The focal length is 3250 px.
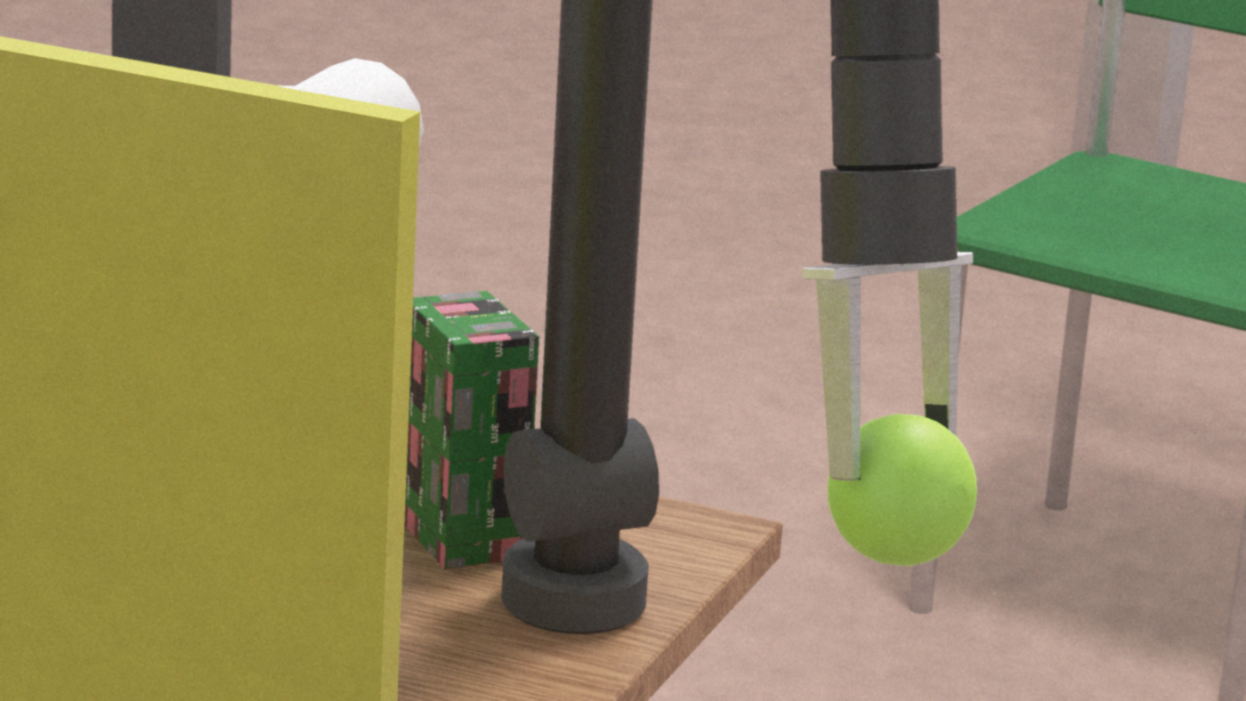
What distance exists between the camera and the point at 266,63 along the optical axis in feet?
18.67

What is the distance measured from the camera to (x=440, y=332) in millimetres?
2164

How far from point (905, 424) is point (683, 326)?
286.9 centimetres

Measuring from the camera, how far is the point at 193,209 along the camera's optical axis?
1606 mm

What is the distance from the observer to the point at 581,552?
6.949ft

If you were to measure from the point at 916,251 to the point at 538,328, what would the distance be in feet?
9.38

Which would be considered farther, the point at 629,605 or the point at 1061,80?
the point at 1061,80

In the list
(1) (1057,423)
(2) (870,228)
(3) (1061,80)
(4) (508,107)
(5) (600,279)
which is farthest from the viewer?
(3) (1061,80)

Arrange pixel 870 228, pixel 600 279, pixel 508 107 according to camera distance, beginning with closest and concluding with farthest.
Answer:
pixel 870 228 < pixel 600 279 < pixel 508 107

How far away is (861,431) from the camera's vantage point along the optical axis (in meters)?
1.72

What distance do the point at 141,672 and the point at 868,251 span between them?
44.0 centimetres

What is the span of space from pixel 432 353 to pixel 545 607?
194 millimetres

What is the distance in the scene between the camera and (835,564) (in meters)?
3.84

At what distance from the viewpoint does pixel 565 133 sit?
2.03 metres

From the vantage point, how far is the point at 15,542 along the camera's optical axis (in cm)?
171.3

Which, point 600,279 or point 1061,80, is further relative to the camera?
point 1061,80

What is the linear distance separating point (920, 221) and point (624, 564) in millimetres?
527

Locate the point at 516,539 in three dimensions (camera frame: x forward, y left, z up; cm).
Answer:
(221.7, 7.3, -12.9)

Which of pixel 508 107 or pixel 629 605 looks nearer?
pixel 629 605

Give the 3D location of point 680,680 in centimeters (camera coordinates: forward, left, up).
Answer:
(353.3, -6.2, -35.9)

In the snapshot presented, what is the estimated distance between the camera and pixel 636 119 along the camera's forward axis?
6.657 feet

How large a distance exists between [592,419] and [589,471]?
3.5 cm

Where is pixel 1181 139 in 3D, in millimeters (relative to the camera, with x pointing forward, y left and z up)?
(5593, -962, 364)
